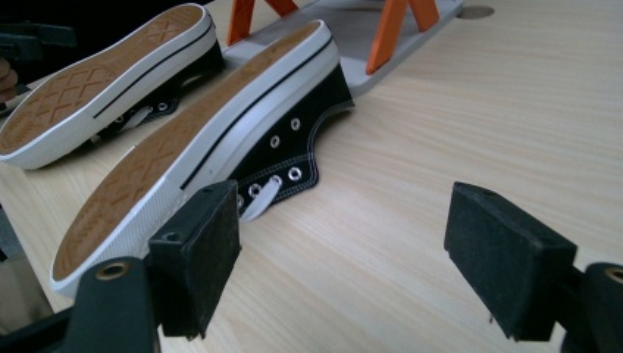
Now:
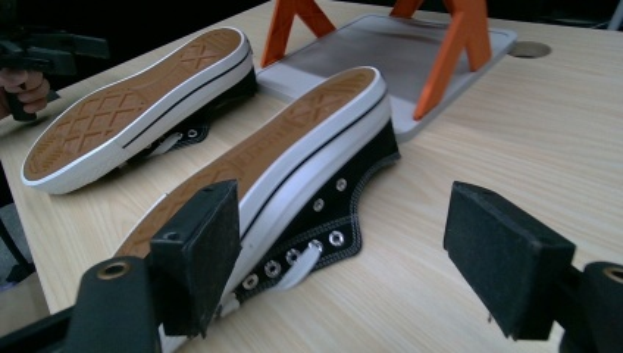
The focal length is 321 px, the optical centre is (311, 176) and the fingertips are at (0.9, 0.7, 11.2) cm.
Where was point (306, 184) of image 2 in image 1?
[261, 120]
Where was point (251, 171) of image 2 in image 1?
[209, 112]
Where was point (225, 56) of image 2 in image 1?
[188, 28]
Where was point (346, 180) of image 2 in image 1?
[299, 120]
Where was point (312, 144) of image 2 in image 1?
[264, 84]
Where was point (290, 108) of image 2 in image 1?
[247, 63]
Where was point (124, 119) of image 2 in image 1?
[93, 91]
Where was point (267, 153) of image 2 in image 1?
[224, 97]
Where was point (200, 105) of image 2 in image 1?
[168, 76]
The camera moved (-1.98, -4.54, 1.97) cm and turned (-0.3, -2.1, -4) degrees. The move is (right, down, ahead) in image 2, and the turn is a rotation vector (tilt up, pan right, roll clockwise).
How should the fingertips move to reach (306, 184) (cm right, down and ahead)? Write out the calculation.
Match in image 1: (261, 120)
Lens distortion: small
Without the rotation = (261, 120) rotated by (0.3, 2.1, 4) degrees = (277, 116)
Shift in y = 116 − 184 = -68 px
Pixels from centre = 116 − 176 = -60 px
Depth = (focal length × move down − pixels from centre × move ahead) ÷ shift = (321 × (-4.54) − (-60) × 1.97) ÷ (-68) = (-1457.34 − (-118.2)) ÷ (-68) = -1339.14 ÷ (-68) = 19.7 cm
Right of the camera = (x − centre x) × depth ÷ focal length = (306 − 311) × 19.7 ÷ 321 = -0.3 cm
Down from the camera = (y − centre y) × depth ÷ focal length = (184 − 176) × 19.7 ÷ 321 = 0.5 cm
From the fingertips = (right, down, depth) − fingertips = (-0.3, 0.5, 19.7) − (0.9, 0.7, 11.2) = (-1.2, -0.2, 8.5) cm
Between the fingers? no
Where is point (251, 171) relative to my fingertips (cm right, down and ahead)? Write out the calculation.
Match in image 1: (209, 112)
Lens distortion: small
Without the rotation = (209, 112) rotated by (0.3, 2.1, 4) degrees = (226, 104)
Shift in y = 104 − 171 = -67 px
Pixels from centre = 104 − 176 = -72 px
Depth = (focal length × move down − pixels from centre × move ahead) ÷ shift = (321 × (-4.54) − (-72) × 1.97) ÷ (-67) = (-1457.34 − (-141.84)) ÷ (-67) = -1315.5 ÷ (-67) = 19.6 cm
Right of the camera = (x − centre x) × depth ÷ focal length = (251 − 311) × 19.6 ÷ 321 = -3.7 cm
Down from the camera = (y − centre y) × depth ÷ focal length = (171 − 176) × 19.6 ÷ 321 = -0.3 cm
From the fingertips = (right, down, depth) − fingertips = (-3.7, -0.3, 19.6) − (0.9, 0.7, 11.2) = (-4.6, -1.0, 8.4) cm
Between the fingers? no
